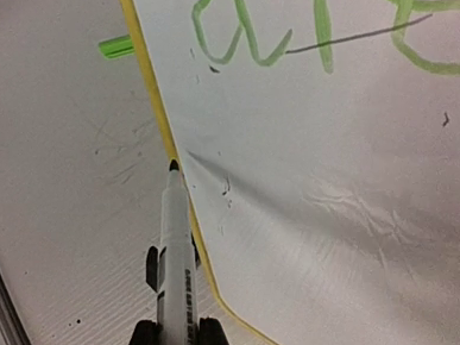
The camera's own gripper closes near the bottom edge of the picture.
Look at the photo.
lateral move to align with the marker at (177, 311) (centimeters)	left: 0.3
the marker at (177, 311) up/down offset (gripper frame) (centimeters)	up: 0.7
